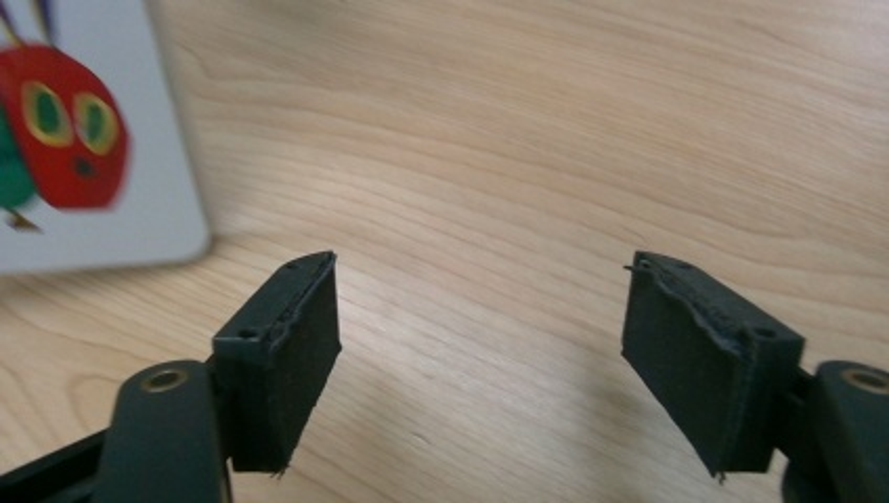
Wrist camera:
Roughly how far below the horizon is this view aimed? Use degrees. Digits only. 61
